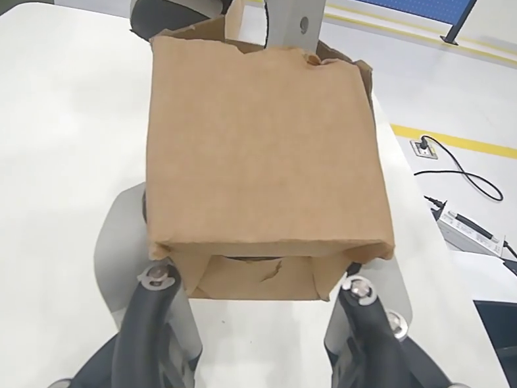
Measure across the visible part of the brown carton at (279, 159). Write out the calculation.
Physical span ≈ 7.2 cm
Opposite edges: (147, 159), (378, 159)
Span in the image = 378 − 147 = 231 px
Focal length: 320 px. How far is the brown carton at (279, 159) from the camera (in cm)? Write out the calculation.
Distance from the camera = focal length × physical span / span in the image = 320 × 7.2 / 231 = 10.0 cm
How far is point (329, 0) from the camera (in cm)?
267.0
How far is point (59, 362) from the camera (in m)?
0.187
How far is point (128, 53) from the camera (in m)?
0.441
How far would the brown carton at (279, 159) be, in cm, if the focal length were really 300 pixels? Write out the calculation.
Distance from the camera = focal length × physical span / span in the image = 300 × 7.2 / 231 = 9.4 cm
